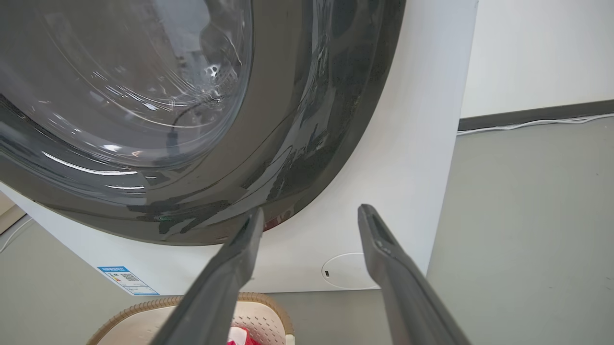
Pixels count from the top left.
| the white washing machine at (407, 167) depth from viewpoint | 22.1 cm. |
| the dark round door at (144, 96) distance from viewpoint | 23.3 cm. |
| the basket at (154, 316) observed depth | 32.8 cm. |
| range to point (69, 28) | 19.7 cm. |
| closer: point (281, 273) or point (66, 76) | Point (66, 76). |
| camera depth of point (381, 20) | 11.5 cm. |
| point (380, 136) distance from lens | 20.2 cm. |
